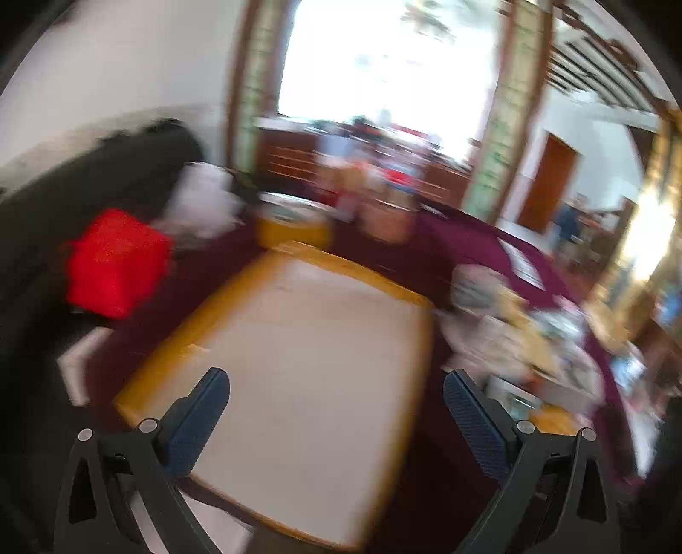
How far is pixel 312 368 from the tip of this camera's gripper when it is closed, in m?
0.108

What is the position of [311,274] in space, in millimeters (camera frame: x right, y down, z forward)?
(-34, -25, 341)

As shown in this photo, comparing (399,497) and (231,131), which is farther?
(231,131)

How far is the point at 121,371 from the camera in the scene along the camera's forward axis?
17.5 cm

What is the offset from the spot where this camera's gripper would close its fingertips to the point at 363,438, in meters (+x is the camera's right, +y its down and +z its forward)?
(0.021, 0.081, 0.055)

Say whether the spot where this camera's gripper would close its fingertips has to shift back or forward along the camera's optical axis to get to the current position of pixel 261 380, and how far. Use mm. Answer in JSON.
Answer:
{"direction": "forward", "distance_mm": 76}

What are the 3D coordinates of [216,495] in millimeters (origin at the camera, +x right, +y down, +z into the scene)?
(-82, 138, 124)

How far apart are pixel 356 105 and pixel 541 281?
1376mm

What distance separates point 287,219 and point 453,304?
282 millimetres

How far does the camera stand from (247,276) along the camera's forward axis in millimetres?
320

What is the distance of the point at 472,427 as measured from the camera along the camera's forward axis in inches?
2.92

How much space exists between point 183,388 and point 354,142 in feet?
1.687

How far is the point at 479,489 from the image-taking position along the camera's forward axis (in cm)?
15.3

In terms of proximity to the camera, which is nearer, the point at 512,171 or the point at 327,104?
the point at 512,171

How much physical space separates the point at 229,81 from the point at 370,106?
2.780 ft

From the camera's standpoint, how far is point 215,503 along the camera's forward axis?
0.390ft

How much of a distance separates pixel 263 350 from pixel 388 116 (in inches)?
59.56

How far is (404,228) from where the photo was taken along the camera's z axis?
0.462 metres

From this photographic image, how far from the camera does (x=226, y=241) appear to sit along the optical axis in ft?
1.244

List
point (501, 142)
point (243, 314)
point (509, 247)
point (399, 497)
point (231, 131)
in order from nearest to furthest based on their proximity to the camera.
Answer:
point (399, 497), point (243, 314), point (509, 247), point (501, 142), point (231, 131)

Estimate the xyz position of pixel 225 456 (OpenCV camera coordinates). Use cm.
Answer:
(-7.9, 11.6, 14.8)

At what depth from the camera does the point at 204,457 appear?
14.3 centimetres

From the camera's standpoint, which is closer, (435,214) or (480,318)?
(480,318)

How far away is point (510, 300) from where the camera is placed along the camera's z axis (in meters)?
0.312

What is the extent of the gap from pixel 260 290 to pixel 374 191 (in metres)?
0.306

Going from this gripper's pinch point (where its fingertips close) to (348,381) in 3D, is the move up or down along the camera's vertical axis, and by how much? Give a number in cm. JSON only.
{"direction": "down", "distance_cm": 4.5}

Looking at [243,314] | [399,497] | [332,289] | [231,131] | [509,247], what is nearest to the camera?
[399,497]
